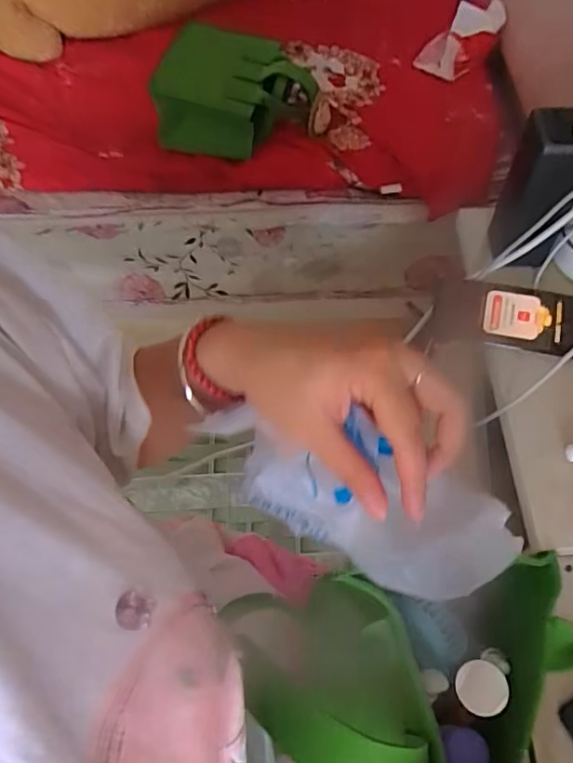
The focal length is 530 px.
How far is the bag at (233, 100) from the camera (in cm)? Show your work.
Endpoints: (149, 91), (318, 91)
Actual size ≈ 29.3 cm
Size in the image = 318 - 149 = 169 px
Distance = focal length · actual size / size in the image = 530 · 29.3 / 169 = 91.9 cm
